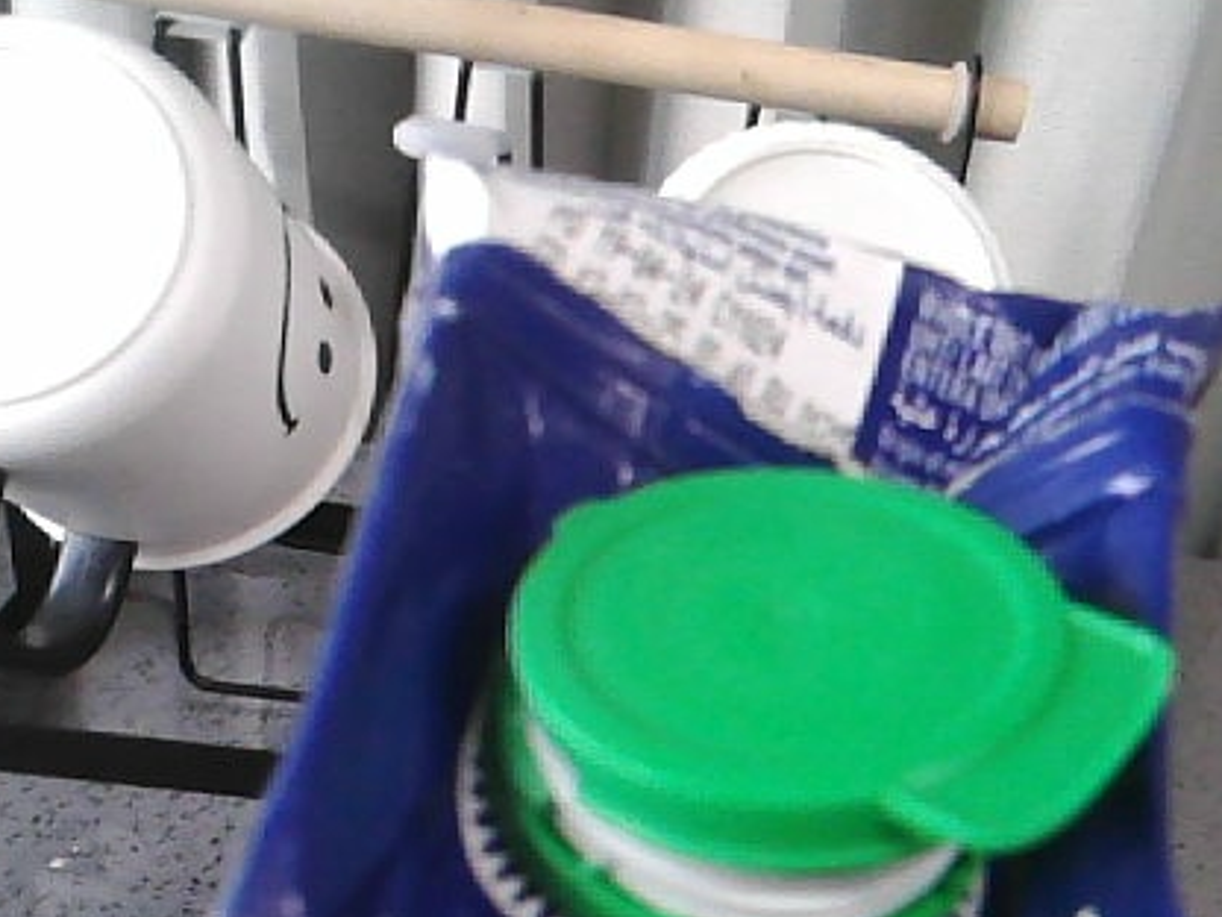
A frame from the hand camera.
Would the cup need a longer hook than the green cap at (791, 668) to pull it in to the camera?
yes
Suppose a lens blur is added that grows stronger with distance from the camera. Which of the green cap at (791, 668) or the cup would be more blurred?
the cup
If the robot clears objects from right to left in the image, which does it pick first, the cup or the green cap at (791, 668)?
the green cap
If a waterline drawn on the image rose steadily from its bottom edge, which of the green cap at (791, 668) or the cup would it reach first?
the green cap
